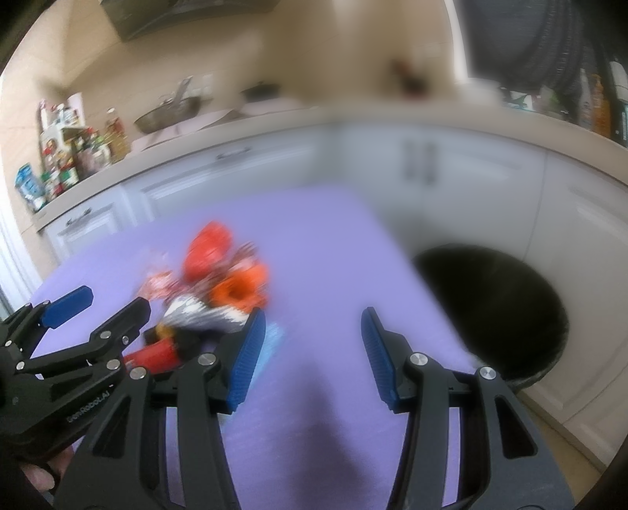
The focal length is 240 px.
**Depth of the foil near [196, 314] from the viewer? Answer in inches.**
Its depth is about 6.2 inches.

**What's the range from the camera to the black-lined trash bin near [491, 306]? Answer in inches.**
It's about 12.9 inches away.

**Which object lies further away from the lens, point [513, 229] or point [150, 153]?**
Point [150, 153] is the farther one.

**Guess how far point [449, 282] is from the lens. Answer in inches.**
About 14.8 inches from the camera.

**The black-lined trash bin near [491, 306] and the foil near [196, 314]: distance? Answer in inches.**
The distance is about 16.9 inches.

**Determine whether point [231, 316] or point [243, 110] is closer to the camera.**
Looks like point [231, 316].

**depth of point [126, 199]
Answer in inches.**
Maybe 23.1 inches.

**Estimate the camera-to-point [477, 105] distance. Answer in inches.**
Depth: 13.7 inches.

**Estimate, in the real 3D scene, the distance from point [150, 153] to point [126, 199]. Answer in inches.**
6.6 inches or so.

